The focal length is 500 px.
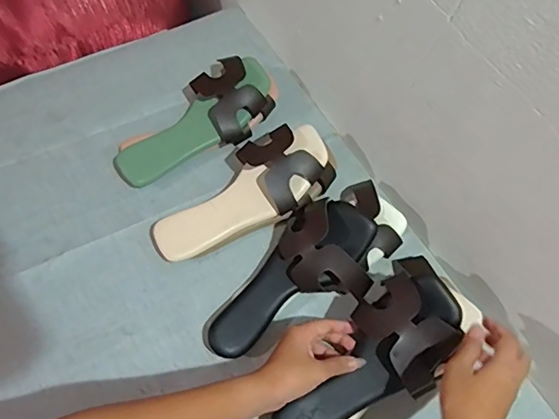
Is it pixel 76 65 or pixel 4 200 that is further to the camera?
pixel 76 65

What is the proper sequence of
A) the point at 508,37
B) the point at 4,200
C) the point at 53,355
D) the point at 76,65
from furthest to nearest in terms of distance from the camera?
the point at 76,65 → the point at 4,200 → the point at 53,355 → the point at 508,37

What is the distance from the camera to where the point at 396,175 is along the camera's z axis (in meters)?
0.666

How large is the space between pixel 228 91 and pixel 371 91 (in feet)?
0.616

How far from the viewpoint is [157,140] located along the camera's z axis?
0.650 metres

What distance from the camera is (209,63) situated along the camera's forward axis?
74.5 cm

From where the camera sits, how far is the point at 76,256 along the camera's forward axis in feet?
1.920

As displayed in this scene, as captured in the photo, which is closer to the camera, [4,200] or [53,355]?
[53,355]

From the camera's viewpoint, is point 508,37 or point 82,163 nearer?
point 508,37

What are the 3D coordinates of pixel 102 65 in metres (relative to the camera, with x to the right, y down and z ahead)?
(-0.264, -0.213, 0.715)

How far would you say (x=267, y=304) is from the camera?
576mm

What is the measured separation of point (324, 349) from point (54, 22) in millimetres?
597

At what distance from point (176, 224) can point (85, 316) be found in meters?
0.148

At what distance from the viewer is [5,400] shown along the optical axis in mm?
512

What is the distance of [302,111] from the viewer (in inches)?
28.51

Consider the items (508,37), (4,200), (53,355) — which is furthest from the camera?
(4,200)

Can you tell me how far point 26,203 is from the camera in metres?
0.608

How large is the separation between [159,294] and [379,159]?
337 mm

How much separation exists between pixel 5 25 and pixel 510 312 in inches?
29.72

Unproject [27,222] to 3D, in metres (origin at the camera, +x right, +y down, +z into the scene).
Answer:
(-0.314, 0.016, 0.598)

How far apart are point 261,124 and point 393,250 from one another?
249mm

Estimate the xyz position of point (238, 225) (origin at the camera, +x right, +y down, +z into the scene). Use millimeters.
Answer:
(-52, 19, 609)

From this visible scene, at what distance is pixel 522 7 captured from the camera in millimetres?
389
